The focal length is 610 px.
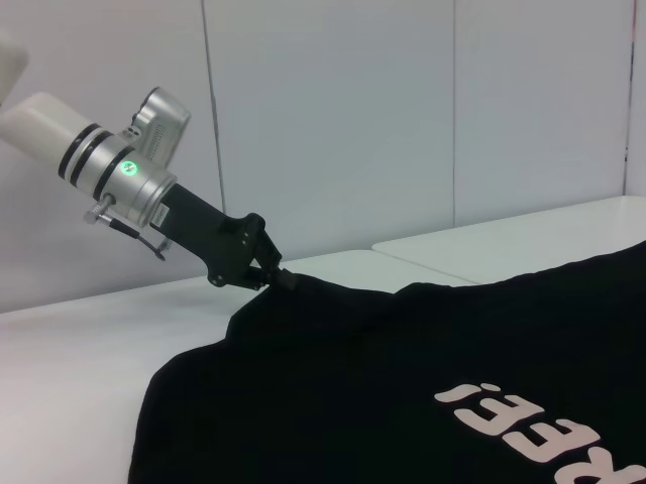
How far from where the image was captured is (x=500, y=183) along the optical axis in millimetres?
1053

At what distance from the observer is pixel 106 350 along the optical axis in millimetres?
577

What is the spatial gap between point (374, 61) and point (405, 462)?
2.133ft

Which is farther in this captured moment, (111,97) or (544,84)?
(544,84)

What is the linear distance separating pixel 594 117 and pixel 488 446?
2.991 ft

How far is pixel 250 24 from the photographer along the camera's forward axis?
78.4 centimetres

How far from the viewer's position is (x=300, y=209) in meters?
0.879

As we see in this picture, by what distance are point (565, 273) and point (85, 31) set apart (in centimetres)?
61.9

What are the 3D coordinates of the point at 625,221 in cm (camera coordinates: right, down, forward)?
(47.6, -3.6, 99.3)

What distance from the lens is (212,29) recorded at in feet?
2.504

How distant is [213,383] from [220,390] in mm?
13

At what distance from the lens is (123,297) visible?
0.737 metres

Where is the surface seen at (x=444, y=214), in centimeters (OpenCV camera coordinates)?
(19.0, -4.8, 101.0)

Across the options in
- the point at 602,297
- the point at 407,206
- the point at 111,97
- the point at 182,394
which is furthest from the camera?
the point at 407,206

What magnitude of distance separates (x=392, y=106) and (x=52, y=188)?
1.573 feet

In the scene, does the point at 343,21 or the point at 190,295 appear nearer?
the point at 190,295

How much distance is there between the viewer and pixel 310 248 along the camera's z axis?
0.901 metres

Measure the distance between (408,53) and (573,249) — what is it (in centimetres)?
36.6

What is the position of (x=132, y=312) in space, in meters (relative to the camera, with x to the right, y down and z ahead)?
(-0.218, 0.076, 0.683)

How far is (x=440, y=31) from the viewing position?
0.922 meters

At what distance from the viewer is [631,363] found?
47.7 centimetres

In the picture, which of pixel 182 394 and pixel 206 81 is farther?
pixel 206 81

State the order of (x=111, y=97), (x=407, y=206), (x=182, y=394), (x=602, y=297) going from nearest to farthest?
(x=182, y=394) → (x=602, y=297) → (x=111, y=97) → (x=407, y=206)
